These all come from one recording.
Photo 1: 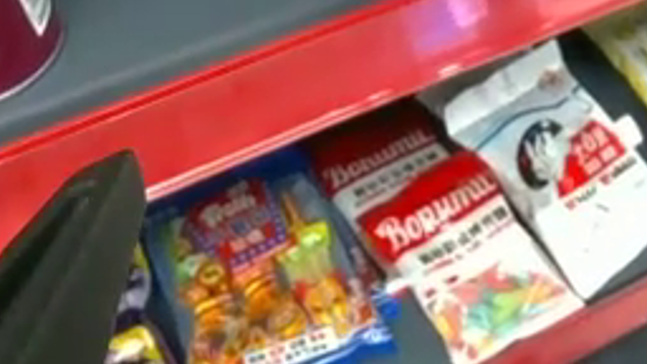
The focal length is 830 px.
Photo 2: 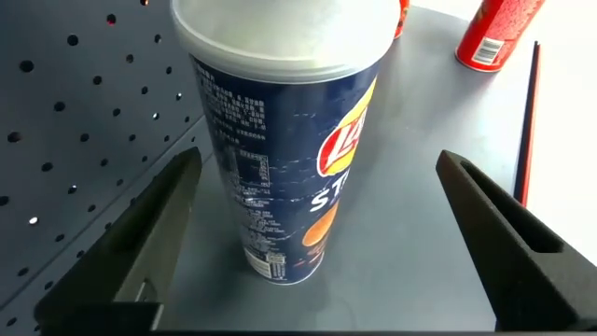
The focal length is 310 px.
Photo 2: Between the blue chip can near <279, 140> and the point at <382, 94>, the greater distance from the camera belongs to the point at <382, 94>.
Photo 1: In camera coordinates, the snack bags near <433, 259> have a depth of six hundred eighty-five millimetres.
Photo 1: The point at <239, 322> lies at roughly six hundred seventy-two millimetres from the camera.
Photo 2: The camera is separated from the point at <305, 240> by one hundred seventy-five millimetres.
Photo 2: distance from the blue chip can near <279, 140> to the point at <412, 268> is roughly one hundred ninety-eight millimetres
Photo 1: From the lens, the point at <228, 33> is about three hundred twenty-two millimetres away.
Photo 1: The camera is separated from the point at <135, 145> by three hundred sixteen millimetres.
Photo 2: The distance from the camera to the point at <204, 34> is eighty-three millimetres.
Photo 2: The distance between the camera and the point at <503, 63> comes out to four hundred five millimetres.
